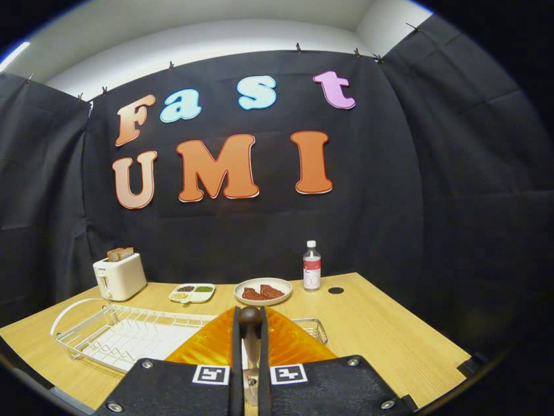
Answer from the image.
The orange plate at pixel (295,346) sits 86 millimetres from the camera.
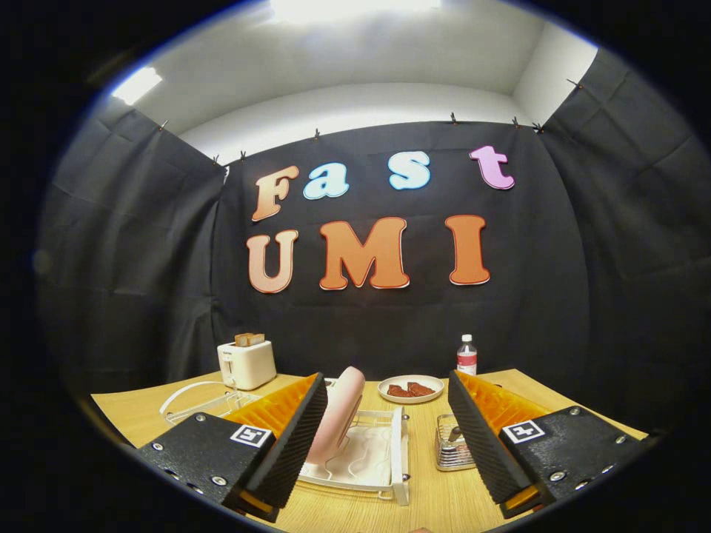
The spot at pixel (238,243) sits 1149 millimetres from the camera.
